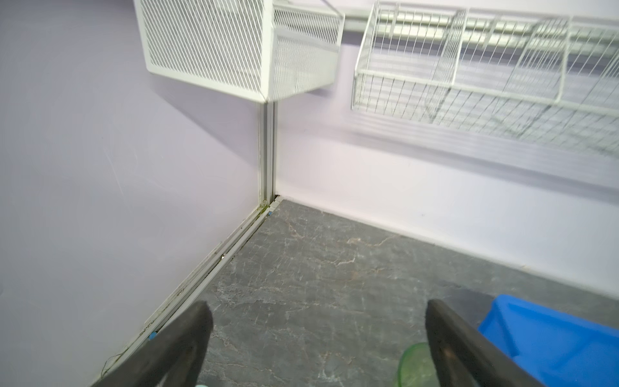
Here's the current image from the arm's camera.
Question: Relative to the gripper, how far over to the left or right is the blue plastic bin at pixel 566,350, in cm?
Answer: Best guess: 33.2 cm to the right.

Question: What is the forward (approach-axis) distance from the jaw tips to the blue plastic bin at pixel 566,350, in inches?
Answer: I'd say 4.0 in.

